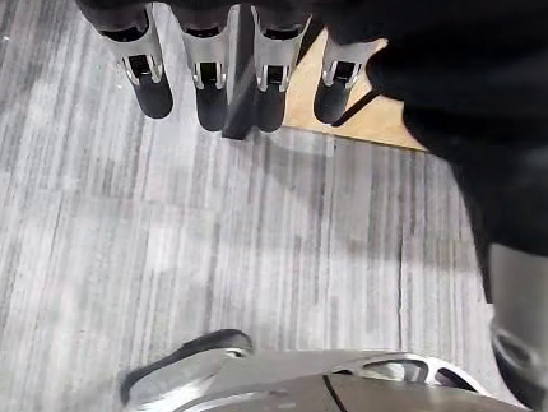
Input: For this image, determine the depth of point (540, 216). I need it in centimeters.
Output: 8.6 cm
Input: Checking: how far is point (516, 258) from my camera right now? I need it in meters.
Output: 0.098 m
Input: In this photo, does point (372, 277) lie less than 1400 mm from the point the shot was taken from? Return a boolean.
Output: true
